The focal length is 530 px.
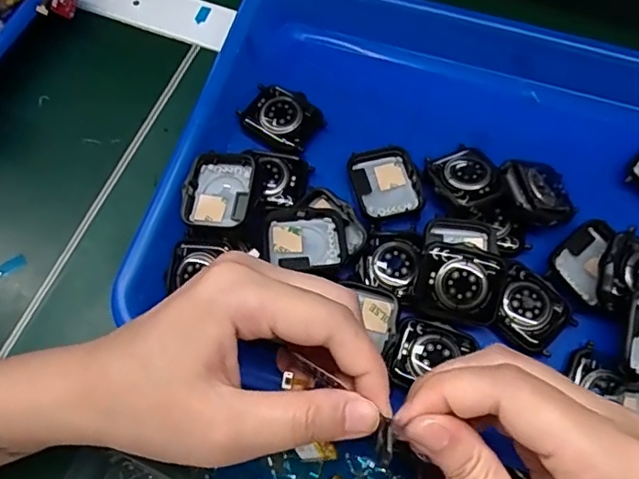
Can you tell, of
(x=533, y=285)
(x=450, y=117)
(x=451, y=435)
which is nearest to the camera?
(x=451, y=435)

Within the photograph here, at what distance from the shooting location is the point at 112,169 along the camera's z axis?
1.036 ft

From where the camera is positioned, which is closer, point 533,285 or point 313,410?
point 313,410

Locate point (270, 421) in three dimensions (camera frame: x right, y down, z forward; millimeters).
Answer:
(-16, 60, 174)

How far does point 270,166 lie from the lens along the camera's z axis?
0.288 m

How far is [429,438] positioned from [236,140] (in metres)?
0.197

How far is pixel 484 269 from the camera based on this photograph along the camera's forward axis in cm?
25.6

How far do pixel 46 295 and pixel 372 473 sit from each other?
0.198 m

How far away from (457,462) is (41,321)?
232 millimetres

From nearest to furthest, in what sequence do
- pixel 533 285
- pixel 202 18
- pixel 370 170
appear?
pixel 533 285 < pixel 370 170 < pixel 202 18

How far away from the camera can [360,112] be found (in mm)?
324

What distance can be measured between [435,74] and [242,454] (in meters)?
0.263

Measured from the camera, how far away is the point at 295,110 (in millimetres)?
303

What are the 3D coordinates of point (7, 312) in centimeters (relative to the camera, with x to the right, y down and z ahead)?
(-17.2, 4.0, 28.5)

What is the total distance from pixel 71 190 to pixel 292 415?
212 mm

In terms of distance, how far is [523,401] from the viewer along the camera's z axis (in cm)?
16.6

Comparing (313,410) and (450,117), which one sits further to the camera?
(450,117)

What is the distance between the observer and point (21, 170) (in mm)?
325

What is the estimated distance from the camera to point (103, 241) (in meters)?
0.320

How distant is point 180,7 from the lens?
0.375 meters

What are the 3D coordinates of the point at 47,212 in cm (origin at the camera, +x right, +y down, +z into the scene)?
(-16.1, -1.6, 30.7)

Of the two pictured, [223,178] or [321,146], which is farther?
[321,146]

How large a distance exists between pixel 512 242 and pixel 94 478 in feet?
0.780
